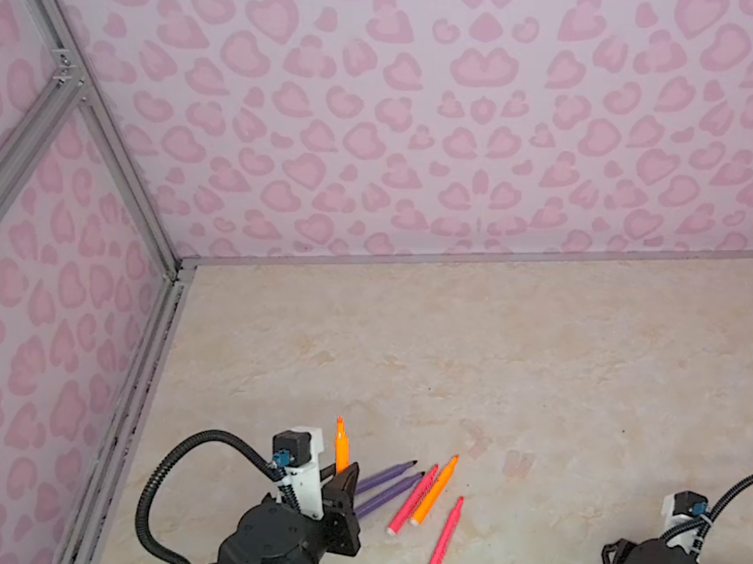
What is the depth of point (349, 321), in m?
1.14
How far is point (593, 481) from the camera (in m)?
0.95
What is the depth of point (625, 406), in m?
1.03
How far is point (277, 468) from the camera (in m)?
0.62
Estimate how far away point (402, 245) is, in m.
1.24
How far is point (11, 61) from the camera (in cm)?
83.7
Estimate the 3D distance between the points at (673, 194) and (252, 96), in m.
0.73
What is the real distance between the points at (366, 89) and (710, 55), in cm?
51.9
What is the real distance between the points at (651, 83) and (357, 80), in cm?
45.0
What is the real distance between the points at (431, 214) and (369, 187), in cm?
12.4
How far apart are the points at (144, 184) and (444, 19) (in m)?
0.59
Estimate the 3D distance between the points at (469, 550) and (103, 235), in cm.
76.1
